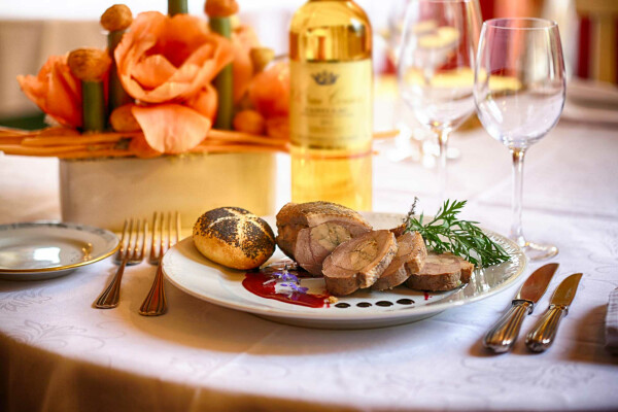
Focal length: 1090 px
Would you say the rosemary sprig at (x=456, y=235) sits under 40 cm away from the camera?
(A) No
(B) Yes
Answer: A
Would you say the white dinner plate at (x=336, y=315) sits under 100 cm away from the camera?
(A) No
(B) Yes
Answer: B
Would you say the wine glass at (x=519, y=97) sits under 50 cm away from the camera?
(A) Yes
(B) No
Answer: B
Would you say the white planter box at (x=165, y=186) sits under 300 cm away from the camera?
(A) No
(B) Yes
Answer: B
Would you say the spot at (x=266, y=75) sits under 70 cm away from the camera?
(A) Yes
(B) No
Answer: B
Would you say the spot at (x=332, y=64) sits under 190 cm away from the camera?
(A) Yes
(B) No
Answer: A
